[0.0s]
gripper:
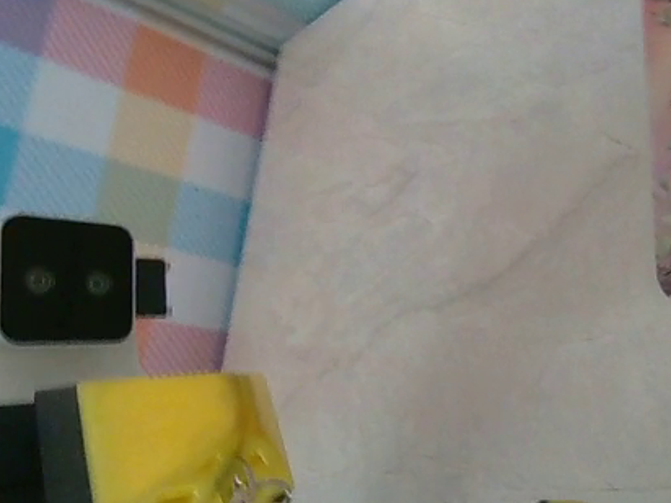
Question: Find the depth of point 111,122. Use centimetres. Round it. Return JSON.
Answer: {"value_cm": 79}

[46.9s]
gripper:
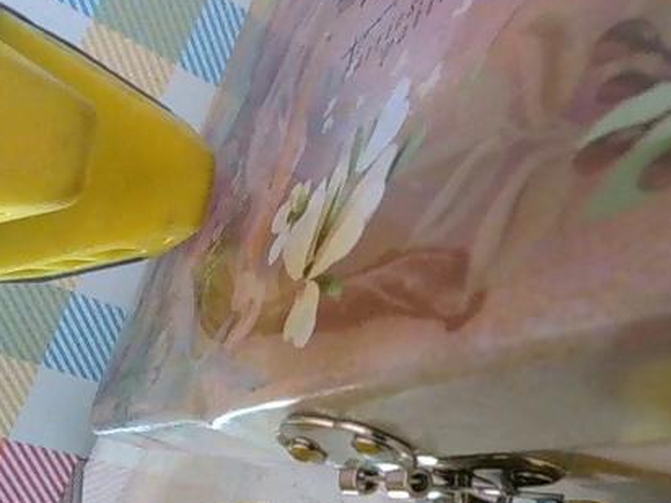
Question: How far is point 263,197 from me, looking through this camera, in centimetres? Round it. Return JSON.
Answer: {"value_cm": 11}

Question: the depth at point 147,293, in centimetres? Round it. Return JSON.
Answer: {"value_cm": 16}

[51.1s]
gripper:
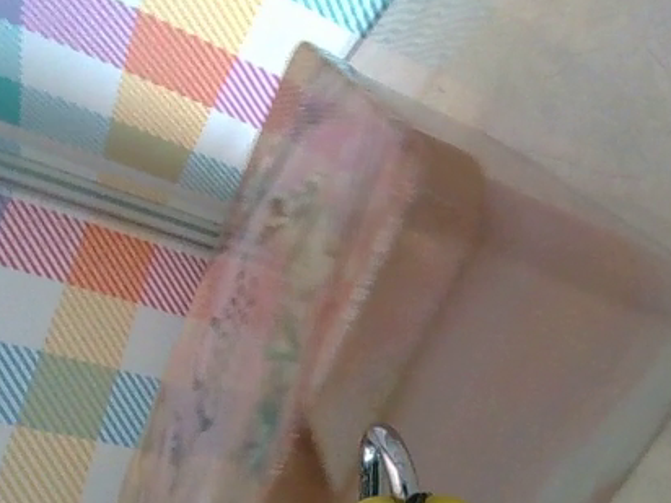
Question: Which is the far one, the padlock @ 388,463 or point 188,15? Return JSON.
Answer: {"value": "point 188,15"}

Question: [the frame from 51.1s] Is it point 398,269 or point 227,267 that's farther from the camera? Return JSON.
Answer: {"value": "point 227,267"}

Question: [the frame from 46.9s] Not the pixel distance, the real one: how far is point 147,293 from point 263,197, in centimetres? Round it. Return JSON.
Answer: {"value_cm": 7}

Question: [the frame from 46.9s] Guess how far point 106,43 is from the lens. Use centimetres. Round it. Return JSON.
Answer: {"value_cm": 68}

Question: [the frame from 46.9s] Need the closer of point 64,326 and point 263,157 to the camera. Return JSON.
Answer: {"value": "point 263,157"}

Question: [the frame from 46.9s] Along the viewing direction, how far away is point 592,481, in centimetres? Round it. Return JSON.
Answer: {"value_cm": 7}

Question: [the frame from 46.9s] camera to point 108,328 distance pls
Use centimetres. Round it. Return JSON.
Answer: {"value_cm": 72}

